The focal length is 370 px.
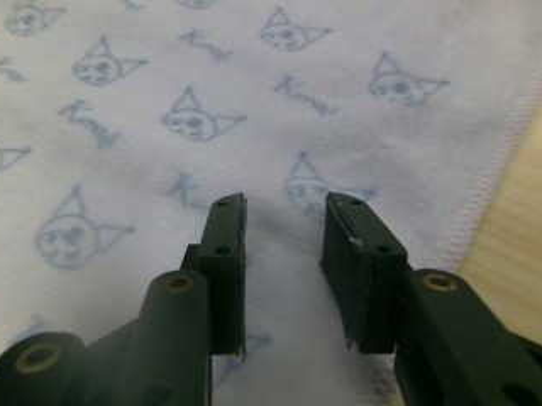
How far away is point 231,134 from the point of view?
0.14 m

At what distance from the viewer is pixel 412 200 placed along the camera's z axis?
115mm

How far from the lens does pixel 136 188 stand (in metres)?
0.12

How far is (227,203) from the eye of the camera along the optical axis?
0.10m

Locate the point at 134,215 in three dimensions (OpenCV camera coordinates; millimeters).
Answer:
(-45, 4, 119)

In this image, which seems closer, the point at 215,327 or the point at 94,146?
the point at 215,327

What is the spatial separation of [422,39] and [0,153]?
18.2 centimetres

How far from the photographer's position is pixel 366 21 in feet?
0.55

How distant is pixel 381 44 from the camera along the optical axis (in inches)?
6.41

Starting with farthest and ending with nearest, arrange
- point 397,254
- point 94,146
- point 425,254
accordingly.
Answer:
point 94,146 → point 425,254 → point 397,254

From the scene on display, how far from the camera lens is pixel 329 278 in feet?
0.31

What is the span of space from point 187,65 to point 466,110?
0.12 meters

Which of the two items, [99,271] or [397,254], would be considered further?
[99,271]

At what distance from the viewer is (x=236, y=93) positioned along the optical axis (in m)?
0.15

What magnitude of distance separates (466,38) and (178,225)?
0.15 m

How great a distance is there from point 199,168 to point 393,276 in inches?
3.04

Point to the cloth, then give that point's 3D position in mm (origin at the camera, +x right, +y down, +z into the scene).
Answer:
(105, 102), at (-71, -44, 155)

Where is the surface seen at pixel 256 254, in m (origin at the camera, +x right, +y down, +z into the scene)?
(-0.004, 0.015, 0.106)
